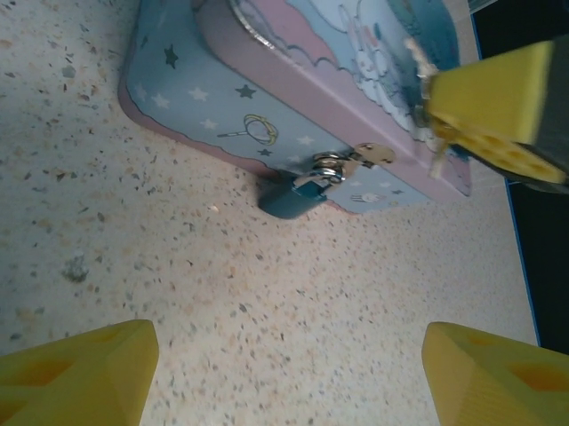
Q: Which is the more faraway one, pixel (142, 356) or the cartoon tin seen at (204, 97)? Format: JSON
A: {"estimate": "cartoon tin seen at (204, 97)"}
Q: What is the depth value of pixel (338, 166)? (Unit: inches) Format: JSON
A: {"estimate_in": 5.9}
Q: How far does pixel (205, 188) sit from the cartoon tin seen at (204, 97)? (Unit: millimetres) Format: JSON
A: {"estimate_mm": 49}
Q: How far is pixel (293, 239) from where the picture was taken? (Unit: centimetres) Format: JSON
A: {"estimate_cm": 19.3}
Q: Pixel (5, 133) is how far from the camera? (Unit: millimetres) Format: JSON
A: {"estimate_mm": 108}
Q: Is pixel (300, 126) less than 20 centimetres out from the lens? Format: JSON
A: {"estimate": true}
